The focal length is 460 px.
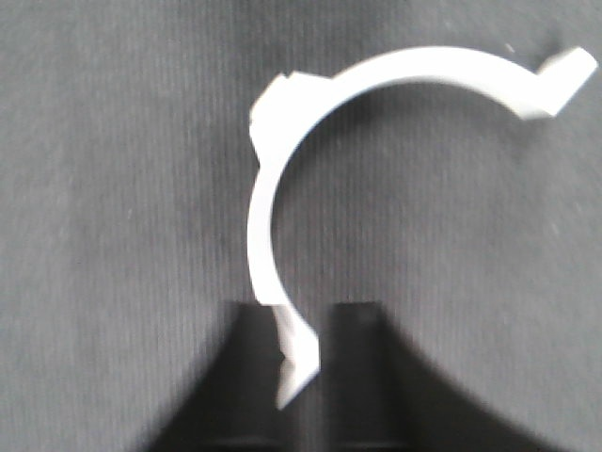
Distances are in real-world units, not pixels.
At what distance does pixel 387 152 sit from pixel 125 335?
12.0 cm

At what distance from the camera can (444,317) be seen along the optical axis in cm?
16.3

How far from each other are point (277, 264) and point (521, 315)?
0.281 ft

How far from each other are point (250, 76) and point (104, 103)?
0.052 metres

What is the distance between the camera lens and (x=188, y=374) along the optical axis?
7.02 inches

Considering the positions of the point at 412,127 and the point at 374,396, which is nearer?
the point at 374,396

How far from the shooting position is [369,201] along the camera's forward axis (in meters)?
0.151

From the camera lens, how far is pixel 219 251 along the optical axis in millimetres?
162

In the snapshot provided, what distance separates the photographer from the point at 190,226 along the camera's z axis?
0.159 meters

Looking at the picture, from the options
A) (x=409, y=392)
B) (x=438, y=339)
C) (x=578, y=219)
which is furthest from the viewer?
(x=438, y=339)

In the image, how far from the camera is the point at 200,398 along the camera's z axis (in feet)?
0.235

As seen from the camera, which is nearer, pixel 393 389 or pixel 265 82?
pixel 393 389

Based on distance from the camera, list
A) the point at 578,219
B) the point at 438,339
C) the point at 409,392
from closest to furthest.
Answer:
1. the point at 409,392
2. the point at 578,219
3. the point at 438,339

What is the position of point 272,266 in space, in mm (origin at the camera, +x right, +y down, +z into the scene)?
(-9, 18, 149)

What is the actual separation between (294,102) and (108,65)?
0.229ft

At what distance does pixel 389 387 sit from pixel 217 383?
28 mm

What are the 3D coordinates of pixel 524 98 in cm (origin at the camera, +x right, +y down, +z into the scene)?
(6.8, -3.4, 14.2)

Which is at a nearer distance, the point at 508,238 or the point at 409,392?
the point at 409,392

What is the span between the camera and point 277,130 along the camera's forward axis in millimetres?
144

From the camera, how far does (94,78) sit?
16.2 cm

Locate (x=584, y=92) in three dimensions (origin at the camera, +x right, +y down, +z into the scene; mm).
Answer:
(87, -36, 143)

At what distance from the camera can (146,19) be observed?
0.166 metres
